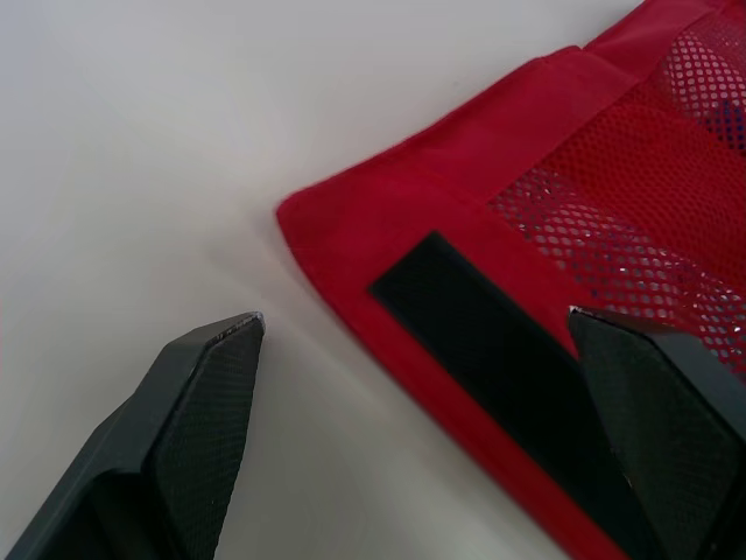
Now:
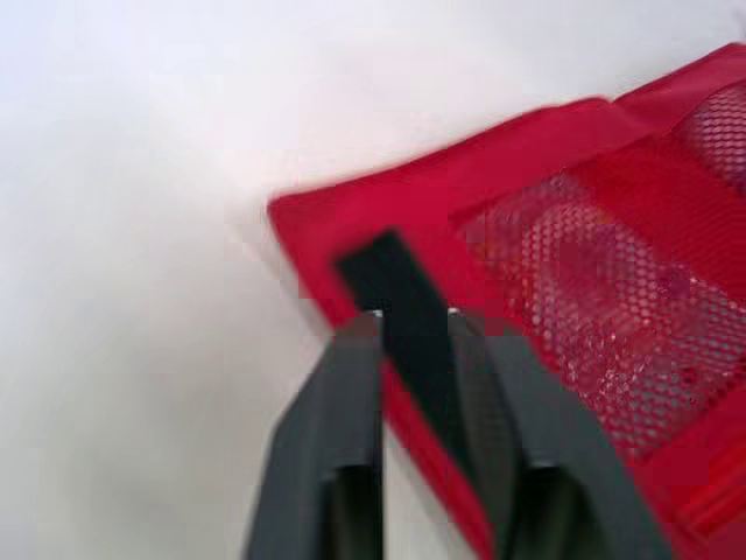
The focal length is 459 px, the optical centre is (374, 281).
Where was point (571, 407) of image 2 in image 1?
on the gripper
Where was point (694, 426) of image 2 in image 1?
out of view
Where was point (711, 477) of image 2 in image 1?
out of view
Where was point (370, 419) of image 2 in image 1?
on the gripper
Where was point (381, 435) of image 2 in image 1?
on the gripper
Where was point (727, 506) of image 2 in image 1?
out of view
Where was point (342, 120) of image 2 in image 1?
out of view
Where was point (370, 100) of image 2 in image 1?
out of view
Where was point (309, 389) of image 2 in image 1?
on the gripper
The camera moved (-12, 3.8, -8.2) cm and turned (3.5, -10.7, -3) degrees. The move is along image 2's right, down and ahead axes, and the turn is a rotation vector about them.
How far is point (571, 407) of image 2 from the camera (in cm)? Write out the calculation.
In image 1: it moves with the camera, so can't triangulate
Estimated depth ≈ 6.4 cm
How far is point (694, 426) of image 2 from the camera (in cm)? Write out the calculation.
In image 1: out of view, so can't triangulate
Estimated depth ≈ 14.1 cm
